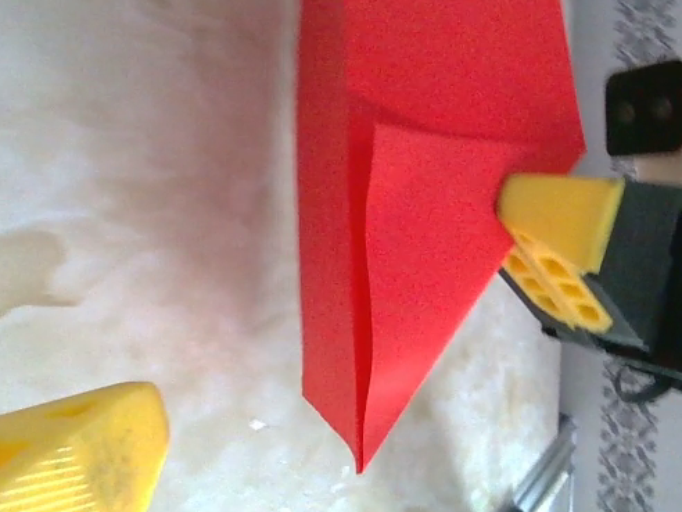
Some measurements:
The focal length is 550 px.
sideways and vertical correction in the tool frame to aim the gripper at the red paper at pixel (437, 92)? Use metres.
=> Right 0.003 m / up 0.030 m.
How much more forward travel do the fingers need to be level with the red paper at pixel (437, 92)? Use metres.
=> About 0.106 m.
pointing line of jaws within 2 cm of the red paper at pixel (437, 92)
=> No.
